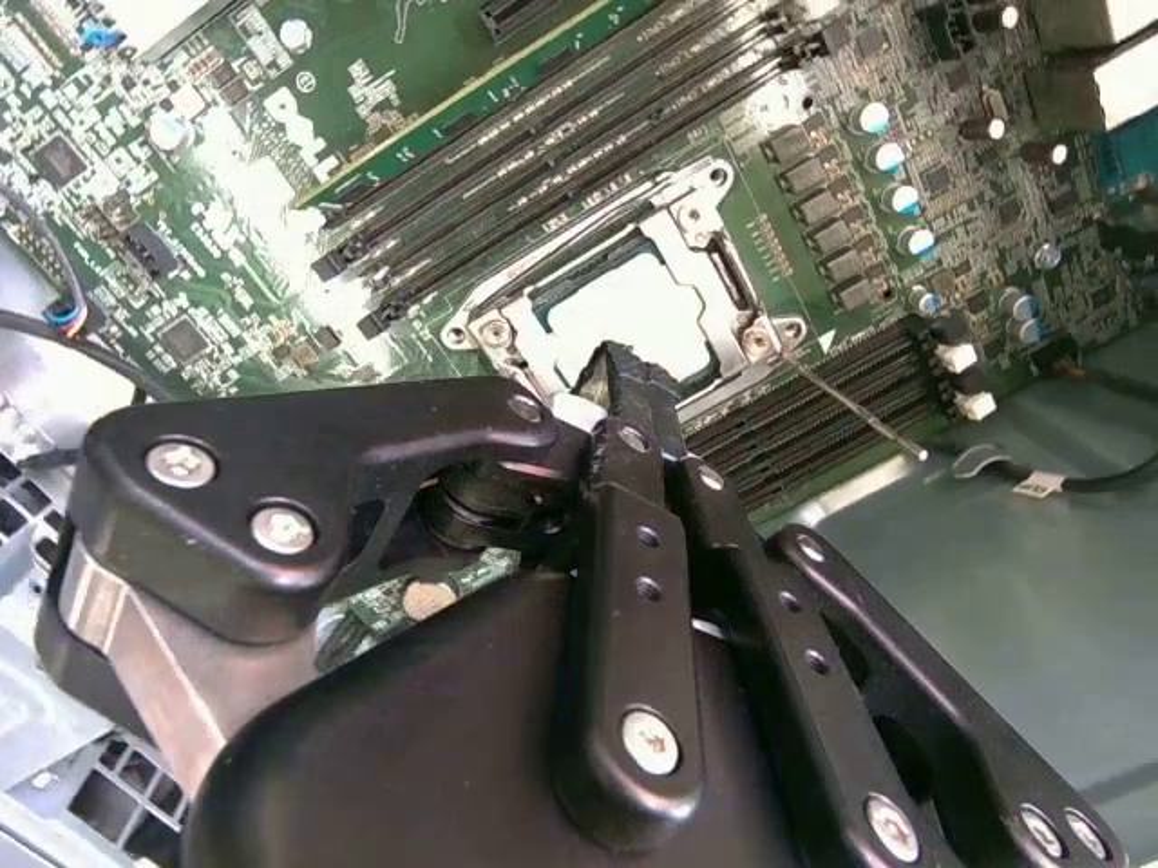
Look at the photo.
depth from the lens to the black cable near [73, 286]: About 0.203 meters
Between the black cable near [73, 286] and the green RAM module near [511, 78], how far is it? About 0.138 meters
